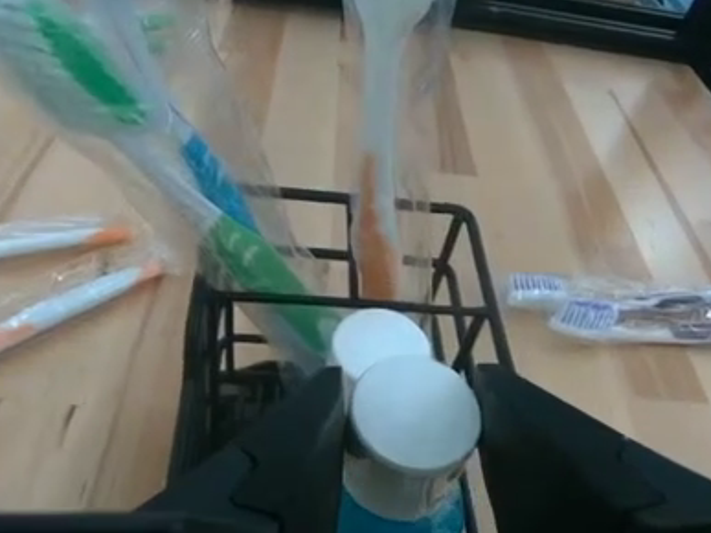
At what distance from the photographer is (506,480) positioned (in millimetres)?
88

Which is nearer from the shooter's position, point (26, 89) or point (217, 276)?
point (26, 89)

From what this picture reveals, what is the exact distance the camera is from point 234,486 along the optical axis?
0.202 feet

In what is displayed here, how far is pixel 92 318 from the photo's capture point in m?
0.250

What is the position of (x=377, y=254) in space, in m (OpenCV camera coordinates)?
(0.005, -0.003, 0.135)

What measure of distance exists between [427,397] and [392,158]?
4.7 cm

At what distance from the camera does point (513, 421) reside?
0.085 metres

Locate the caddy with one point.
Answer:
(318, 346)

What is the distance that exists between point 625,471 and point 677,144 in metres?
0.437

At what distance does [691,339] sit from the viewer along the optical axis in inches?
11.53

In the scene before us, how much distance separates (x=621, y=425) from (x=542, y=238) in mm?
118

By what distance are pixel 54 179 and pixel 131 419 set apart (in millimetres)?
151

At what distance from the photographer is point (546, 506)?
7.4 centimetres

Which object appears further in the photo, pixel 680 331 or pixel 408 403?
pixel 680 331

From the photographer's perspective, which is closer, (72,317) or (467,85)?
(72,317)

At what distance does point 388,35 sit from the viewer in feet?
0.323

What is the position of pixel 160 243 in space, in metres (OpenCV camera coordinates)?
(-0.093, -0.011, 0.285)

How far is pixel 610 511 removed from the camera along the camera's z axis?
2.34 inches
